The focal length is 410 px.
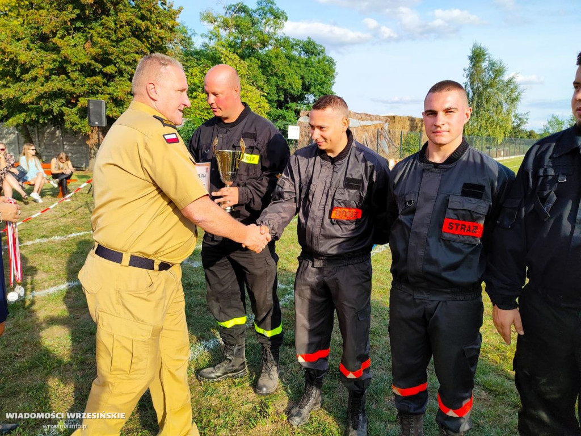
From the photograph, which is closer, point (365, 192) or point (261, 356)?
point (365, 192)

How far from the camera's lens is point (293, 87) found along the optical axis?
40.8 meters

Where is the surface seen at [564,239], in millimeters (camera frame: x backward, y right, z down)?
(-2074, 1390, 108)

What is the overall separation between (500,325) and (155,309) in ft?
6.65

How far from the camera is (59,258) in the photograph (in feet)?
23.0

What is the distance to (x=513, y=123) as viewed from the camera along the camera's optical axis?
52.2 m

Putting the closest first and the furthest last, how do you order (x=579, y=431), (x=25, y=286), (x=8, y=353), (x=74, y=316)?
(x=579, y=431) < (x=8, y=353) < (x=74, y=316) < (x=25, y=286)

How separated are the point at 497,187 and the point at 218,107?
2.30 m

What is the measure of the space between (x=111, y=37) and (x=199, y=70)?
21.3 feet

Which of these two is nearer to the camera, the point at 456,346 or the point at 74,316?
the point at 456,346

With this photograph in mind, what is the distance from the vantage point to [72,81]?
22.2m

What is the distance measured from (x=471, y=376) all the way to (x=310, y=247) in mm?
1312

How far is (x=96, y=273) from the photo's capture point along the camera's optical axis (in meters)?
2.40

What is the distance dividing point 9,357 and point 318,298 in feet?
10.3

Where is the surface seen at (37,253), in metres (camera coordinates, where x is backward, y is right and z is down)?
(-7.22, -4.47, 0.63)

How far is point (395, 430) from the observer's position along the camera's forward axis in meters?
3.04

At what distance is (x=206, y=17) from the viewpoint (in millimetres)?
30750

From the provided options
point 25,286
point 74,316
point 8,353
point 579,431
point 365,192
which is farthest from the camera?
point 25,286

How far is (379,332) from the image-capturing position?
4562 mm

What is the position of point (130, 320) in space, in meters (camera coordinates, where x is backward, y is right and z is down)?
(-2.38, -0.93, 0.60)

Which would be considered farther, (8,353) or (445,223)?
(8,353)

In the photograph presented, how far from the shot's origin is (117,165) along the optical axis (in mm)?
2314

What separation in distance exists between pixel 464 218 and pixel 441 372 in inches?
37.6
